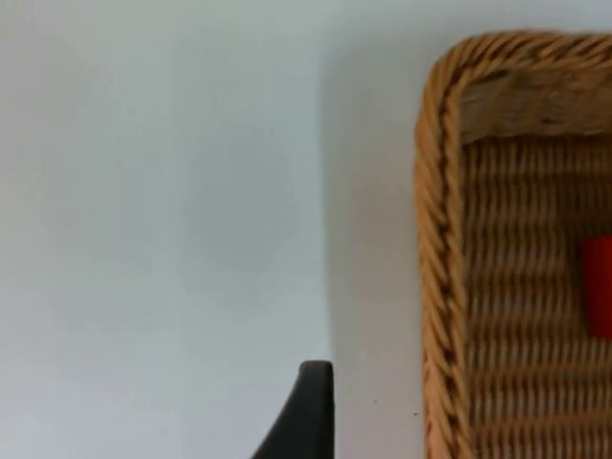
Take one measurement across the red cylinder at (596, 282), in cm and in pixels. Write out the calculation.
Actual size ~ 4.8 cm
Endpoints: (596, 237), (596, 337)
Apparent size = 337 - 237 = 100 px
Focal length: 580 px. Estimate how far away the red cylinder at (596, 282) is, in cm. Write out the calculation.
Distance from the camera = focal length * actual size / apparent size = 580 * 4.8 / 100 = 27.8 cm
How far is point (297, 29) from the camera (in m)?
0.284
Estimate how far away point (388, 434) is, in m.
0.286
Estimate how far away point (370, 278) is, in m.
0.288
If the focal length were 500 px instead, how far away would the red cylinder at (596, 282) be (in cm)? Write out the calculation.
Distance from the camera = focal length * actual size / apparent size = 500 * 4.8 / 100 = 24.0 cm
